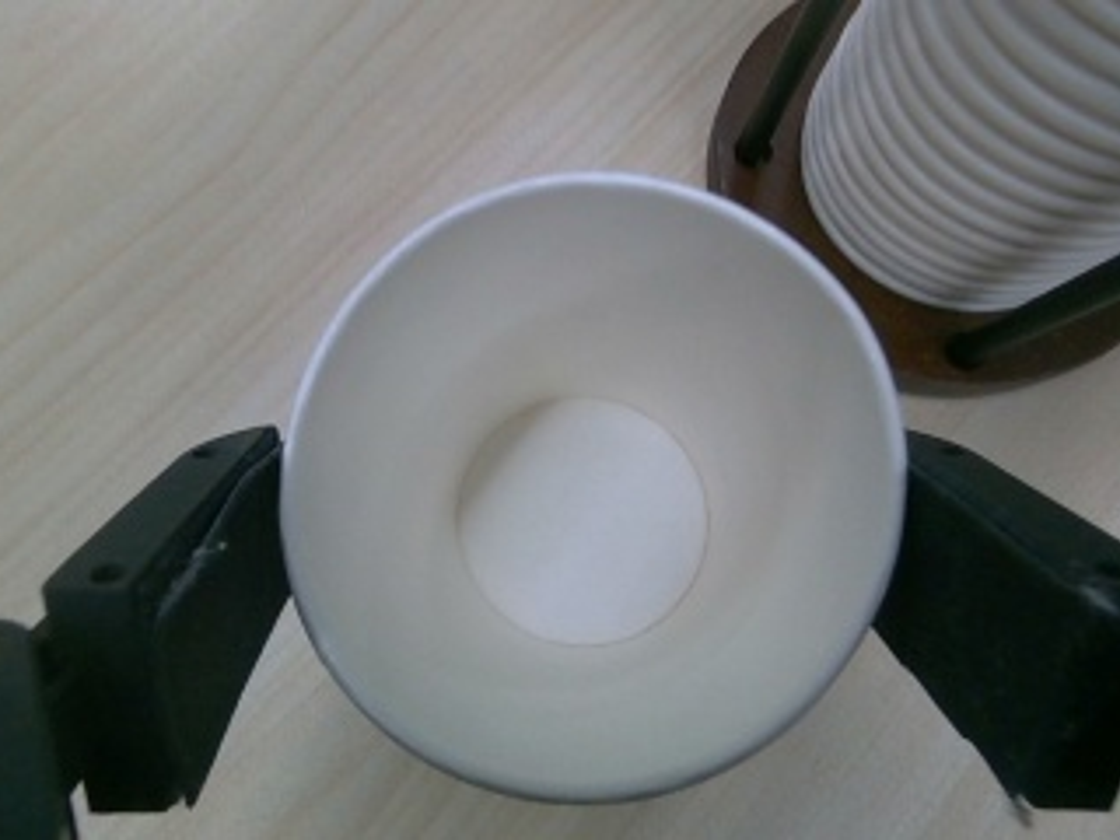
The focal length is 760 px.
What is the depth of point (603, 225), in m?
0.09
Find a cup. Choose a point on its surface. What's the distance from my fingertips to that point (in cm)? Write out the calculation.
Where the fingertips would meet: pixel (558, 471), depth ≈ 11.4 cm
Cup: pixel (593, 463), depth ≈ 14.0 cm
Forward = object depth − fingertip depth = 14.0 − 11.4 = 2.6 cm
Right of the fingertips ≈ 0.9 cm
Down from the fingertips ≈ 0.0 cm
Total distance = √(forward² + right² + down²) = √(2.6² + 0.9² + 0.0²) = 2.8 cm
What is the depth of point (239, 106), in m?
0.19
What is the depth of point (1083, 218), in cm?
12.5
